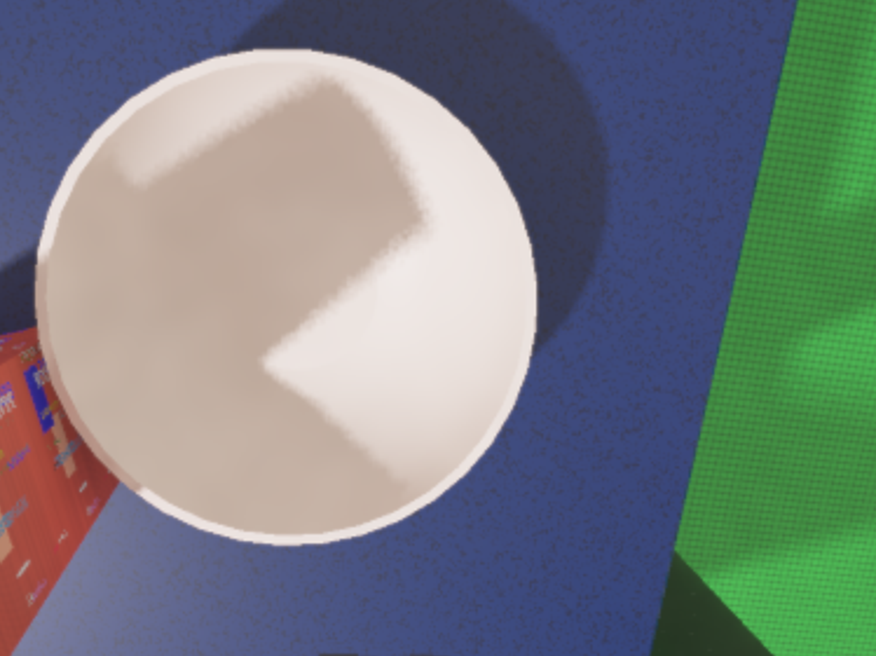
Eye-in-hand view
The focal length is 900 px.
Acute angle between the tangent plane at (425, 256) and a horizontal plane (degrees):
39
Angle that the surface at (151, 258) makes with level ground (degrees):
43
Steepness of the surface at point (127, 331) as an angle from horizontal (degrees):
52
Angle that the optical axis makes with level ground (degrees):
78
